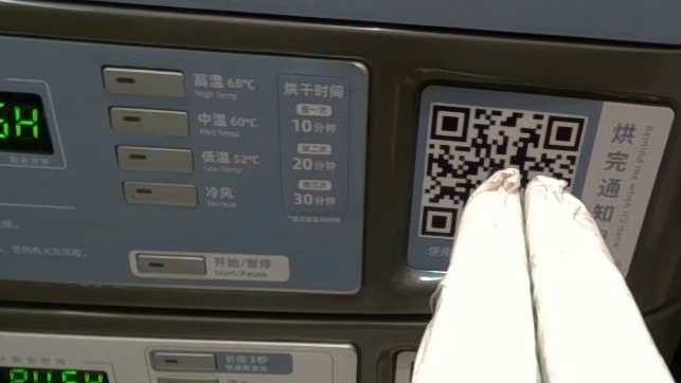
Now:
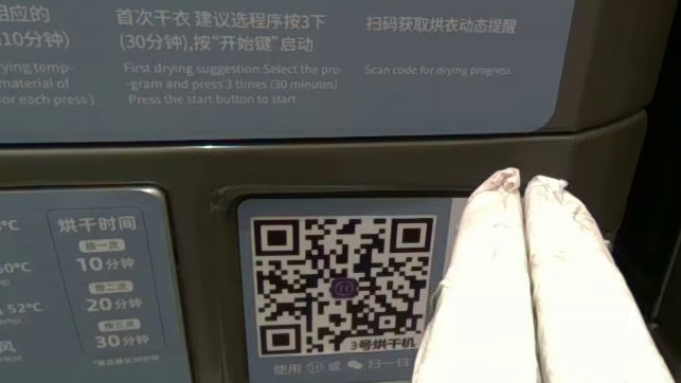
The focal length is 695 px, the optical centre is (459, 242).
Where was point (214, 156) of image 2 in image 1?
[413, 40]
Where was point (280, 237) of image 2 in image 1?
[452, 123]
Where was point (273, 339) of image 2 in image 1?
[433, 220]
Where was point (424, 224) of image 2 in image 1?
[576, 124]
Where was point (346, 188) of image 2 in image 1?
[516, 82]
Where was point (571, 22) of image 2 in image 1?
out of view
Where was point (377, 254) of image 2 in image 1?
[532, 148]
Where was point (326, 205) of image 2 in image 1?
[496, 97]
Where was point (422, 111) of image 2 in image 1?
[588, 15]
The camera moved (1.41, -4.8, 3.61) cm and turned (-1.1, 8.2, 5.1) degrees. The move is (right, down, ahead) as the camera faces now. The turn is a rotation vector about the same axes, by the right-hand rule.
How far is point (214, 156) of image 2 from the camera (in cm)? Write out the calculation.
Same point in image 1: (413, 40)
Lens distortion: small
Without the rotation = (413, 40) rotated by (1.1, -8.2, -5.1) degrees = (292, 30)
Disparity in y = 30 - 156 = -126 px
Pixels from centre = 30 - 242 = -212 px
Depth = (focal length × move down - pixels from centre × move ahead) / disparity = (695 × (-4.8) - (-212) × 3.61) / (-126) = (-3336 - (-765.32)) / (-126) = -2570.68 / (-126) = 20.4 cm
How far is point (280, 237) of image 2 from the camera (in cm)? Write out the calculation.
Same point in image 1: (452, 123)
Lens distortion: small
Without the rotation = (452, 123) rotated by (1.1, -8.2, -5.1) degrees = (340, 113)
Disparity in y = 113 - 237 = -124 px
Pixels from centre = 113 - 242 = -129 px
Depth = (focal length × move down - pixels from centre × move ahead) / disparity = (695 × (-4.8) - (-129) × 3.61) / (-124) = (-3336 - (-465.69)) / (-124) = -2870.31 / (-124) = 23.1 cm
